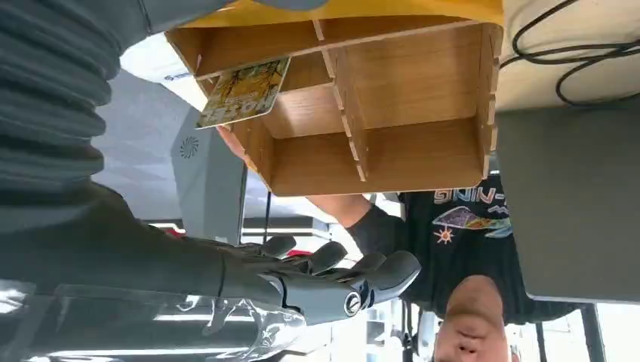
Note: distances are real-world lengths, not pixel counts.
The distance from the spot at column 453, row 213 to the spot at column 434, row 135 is 610 millimetres.
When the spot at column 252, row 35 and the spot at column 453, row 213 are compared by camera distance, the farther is the spot at column 453, row 213.
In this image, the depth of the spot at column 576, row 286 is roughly 253 millimetres.
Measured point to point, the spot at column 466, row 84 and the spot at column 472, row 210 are 644 millimetres apart.
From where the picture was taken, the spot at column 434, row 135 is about 282 millimetres away.
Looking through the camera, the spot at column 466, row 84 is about 251 millimetres away.
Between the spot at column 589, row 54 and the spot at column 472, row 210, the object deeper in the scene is the spot at column 472, row 210.
